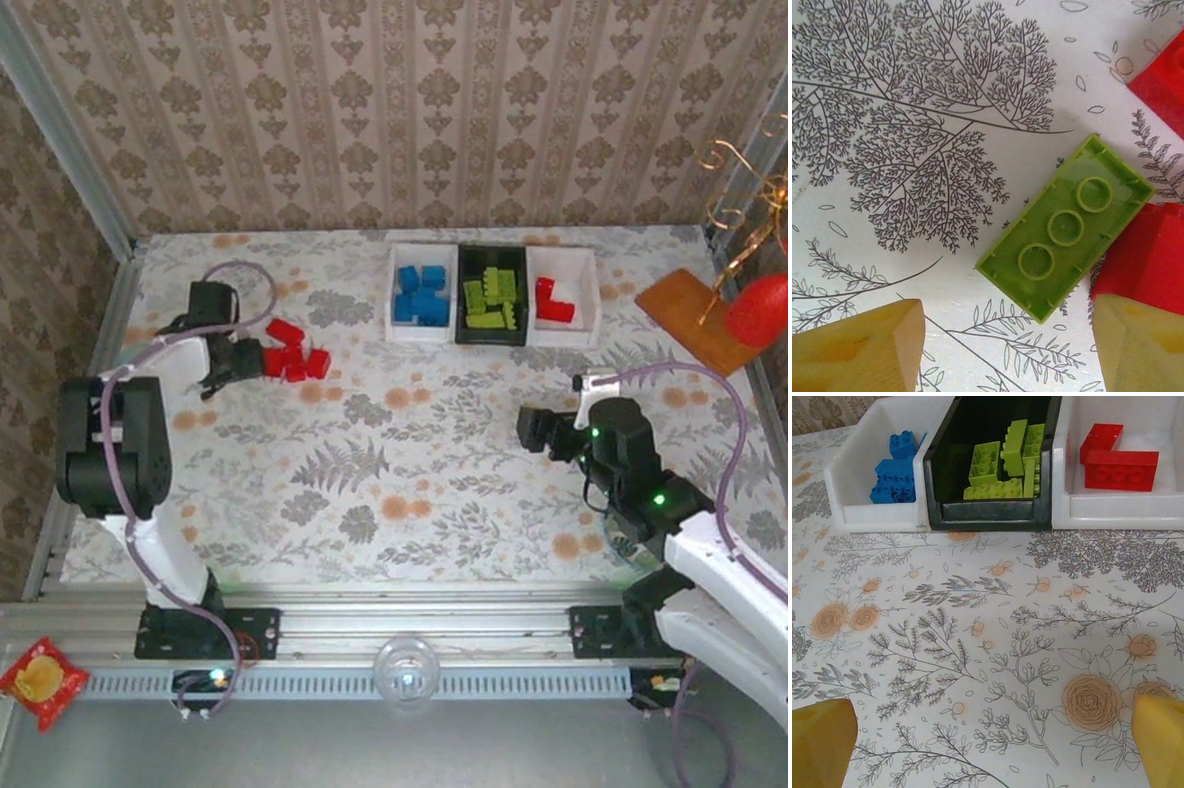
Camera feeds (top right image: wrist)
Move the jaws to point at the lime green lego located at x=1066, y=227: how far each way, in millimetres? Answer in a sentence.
Move 22 millimeters right and 9 millimeters up.
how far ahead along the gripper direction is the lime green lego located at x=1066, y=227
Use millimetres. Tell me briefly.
About 34 millimeters along the axis.
